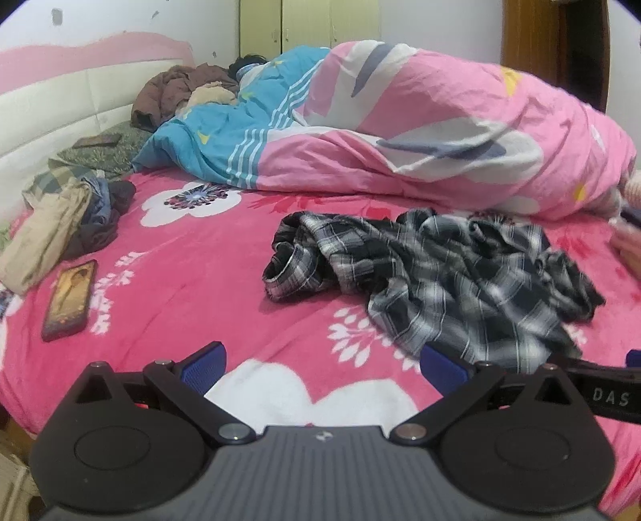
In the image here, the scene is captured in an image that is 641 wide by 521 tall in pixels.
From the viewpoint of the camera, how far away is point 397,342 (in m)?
0.274

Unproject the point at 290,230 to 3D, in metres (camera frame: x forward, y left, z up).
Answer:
(0.361, 0.040, 0.053)

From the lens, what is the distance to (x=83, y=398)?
6.4 centimetres

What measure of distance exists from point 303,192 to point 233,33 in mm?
1989

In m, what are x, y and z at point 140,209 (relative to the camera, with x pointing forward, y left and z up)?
(0.545, 0.391, 0.138)

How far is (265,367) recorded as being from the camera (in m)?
0.252

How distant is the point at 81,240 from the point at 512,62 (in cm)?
268.4

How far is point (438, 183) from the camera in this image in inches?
20.36

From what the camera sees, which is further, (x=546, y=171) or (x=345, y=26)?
(x=345, y=26)

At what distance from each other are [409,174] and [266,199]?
10.91 inches

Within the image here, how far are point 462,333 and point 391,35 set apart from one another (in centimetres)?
253.7

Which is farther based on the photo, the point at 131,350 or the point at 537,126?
the point at 537,126

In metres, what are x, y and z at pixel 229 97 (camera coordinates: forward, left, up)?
(1.112, 0.413, 0.785)

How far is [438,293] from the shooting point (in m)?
0.300

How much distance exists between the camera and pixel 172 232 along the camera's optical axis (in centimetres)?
46.7

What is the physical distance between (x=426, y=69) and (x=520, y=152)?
23.3 cm

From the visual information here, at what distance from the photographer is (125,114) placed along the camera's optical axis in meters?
0.866

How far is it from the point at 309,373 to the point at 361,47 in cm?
61.1

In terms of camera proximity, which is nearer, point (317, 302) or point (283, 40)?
point (317, 302)

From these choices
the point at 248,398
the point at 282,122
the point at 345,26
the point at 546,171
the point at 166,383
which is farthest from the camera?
the point at 345,26

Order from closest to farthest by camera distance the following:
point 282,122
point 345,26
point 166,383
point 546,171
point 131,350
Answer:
point 166,383 → point 131,350 → point 546,171 → point 282,122 → point 345,26

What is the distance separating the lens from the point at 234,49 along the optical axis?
168.6cm

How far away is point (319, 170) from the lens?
0.556 m
